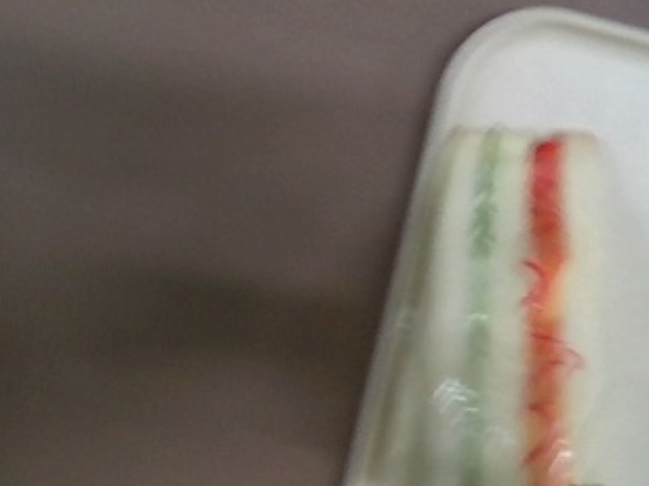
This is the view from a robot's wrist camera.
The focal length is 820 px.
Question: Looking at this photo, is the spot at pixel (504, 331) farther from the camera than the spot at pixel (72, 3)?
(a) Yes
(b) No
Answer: b

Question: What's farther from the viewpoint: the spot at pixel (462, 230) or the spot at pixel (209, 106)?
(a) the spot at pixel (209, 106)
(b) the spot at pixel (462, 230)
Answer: a

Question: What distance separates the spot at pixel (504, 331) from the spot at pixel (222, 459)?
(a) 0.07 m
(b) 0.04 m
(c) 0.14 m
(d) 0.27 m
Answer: c

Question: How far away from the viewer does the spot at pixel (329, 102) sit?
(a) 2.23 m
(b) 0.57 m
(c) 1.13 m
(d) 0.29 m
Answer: d

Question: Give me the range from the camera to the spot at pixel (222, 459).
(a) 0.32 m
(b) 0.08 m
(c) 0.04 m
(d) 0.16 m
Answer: a

